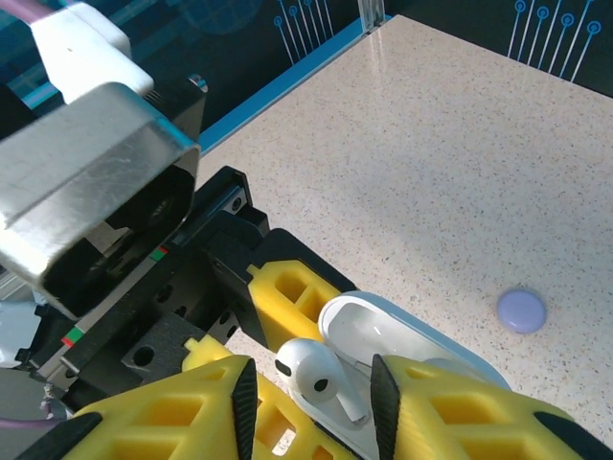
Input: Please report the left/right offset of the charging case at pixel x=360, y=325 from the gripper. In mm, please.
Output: 14 mm right.
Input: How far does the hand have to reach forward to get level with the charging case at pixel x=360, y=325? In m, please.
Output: 0.020 m.
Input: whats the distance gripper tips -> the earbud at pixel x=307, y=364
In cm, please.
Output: 0.4 cm.
